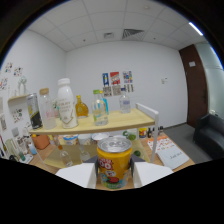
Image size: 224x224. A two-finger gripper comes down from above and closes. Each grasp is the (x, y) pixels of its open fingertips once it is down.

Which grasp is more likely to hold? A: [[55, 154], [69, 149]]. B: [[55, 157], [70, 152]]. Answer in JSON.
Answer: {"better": "A", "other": "slips"}

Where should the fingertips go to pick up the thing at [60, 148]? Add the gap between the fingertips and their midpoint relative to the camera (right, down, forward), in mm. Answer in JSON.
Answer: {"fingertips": [[58, 153], [66, 150]], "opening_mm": 40, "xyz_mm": [-191, 152, 271]}

